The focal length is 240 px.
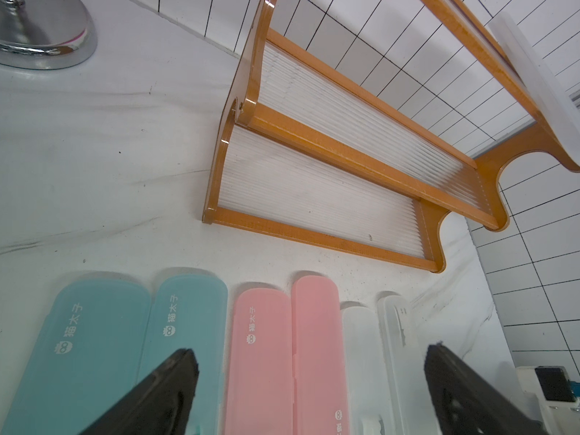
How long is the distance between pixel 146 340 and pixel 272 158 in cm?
29.3

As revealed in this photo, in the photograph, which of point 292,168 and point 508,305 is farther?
point 508,305

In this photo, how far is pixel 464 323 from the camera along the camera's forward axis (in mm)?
531

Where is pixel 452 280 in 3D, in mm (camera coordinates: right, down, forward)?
(395, 142, 572)

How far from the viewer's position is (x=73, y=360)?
21.1 centimetres

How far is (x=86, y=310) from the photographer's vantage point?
8.92 inches

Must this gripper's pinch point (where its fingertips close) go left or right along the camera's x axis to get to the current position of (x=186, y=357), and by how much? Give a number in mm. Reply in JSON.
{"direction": "left", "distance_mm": 44}

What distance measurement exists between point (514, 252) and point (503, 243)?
33 mm

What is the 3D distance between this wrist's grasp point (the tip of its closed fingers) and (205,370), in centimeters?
20.5

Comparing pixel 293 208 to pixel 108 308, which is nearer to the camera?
pixel 108 308

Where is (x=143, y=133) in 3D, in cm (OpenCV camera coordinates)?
(-19.2, -10.4, 33.1)

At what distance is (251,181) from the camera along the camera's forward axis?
14.96 inches

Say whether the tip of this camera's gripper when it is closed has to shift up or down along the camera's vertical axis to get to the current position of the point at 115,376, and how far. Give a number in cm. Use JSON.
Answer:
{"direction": "down", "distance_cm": 7.9}

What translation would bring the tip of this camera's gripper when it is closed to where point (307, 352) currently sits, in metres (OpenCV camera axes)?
(0.019, 0.114, 0.221)

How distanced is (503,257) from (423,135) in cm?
53.1

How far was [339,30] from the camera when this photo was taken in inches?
19.00

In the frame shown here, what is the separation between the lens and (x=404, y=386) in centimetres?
38.9

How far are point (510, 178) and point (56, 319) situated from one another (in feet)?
3.250

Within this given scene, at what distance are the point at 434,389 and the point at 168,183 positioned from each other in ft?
1.089

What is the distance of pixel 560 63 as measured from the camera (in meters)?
0.517

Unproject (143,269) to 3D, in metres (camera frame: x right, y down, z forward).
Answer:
(-0.159, 0.053, 0.275)

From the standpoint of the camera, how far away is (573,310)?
54.1 cm

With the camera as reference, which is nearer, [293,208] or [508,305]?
[293,208]

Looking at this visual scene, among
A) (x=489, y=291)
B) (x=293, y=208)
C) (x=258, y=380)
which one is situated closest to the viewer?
(x=258, y=380)

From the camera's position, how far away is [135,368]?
0.229 m

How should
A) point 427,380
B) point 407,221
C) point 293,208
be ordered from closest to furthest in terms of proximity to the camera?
point 427,380 < point 293,208 < point 407,221

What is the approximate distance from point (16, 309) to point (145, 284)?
0.093 m
